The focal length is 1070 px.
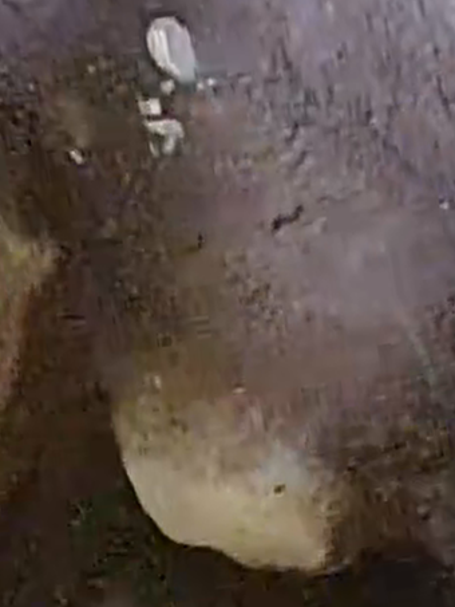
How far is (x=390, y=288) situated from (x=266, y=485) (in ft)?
0.313

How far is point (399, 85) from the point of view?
45.1 cm

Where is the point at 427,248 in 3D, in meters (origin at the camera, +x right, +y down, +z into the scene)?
(0.083, -0.022, 0.443)

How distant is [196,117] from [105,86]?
0.146 feet

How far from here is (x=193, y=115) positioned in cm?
49.5

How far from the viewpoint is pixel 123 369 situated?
0.459 metres

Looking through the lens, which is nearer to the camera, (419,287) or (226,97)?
(419,287)

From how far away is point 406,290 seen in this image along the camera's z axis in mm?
440

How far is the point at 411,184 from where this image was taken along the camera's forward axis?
448 mm

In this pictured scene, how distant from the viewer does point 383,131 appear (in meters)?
0.457

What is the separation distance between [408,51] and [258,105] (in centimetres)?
7.6

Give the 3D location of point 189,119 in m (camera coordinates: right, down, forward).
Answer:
(-0.017, -0.082, 0.494)

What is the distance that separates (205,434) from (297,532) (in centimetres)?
5.5

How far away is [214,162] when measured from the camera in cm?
48.3

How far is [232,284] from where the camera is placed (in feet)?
1.493

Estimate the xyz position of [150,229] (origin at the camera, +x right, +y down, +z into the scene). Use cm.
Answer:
(-3.4, -3.2, 47.5)

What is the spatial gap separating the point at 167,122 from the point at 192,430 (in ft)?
0.481

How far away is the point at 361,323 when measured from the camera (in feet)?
1.432

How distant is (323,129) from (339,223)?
1.99 inches
